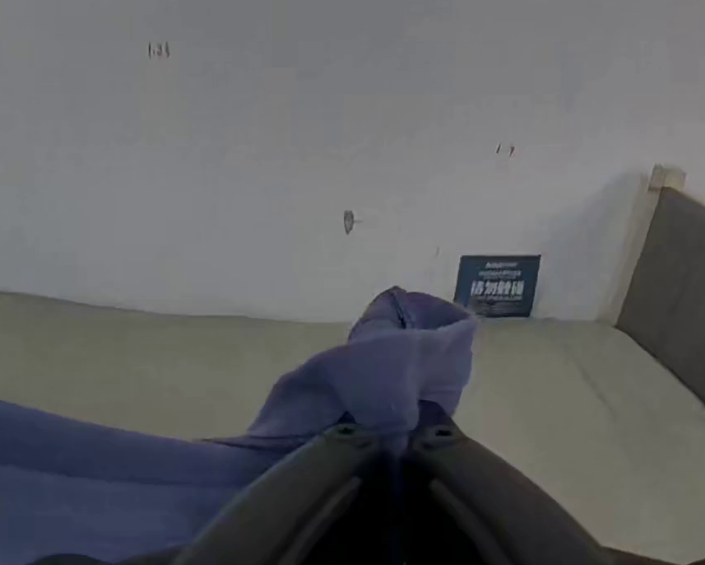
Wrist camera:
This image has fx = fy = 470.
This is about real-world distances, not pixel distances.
distance from the spot at [195, 92] to the spot at [65, 242] is roughly forty centimetres
The spot at [677, 21] sits sixty-six centimetres from the camera.
From the viewpoint of this photo, the spot at [16, 337] is seventy centimetres away.
